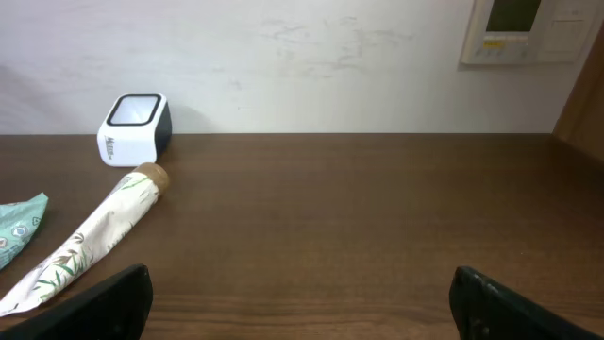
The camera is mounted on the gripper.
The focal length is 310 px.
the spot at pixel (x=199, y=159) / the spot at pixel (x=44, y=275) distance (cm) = 28.3
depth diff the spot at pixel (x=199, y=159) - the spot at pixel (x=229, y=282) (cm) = 22.6
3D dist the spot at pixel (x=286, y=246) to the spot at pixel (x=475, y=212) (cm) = 25.9
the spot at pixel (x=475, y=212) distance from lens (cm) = 40.7
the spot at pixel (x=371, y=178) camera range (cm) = 47.9
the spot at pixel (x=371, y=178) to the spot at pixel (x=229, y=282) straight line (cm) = 27.2
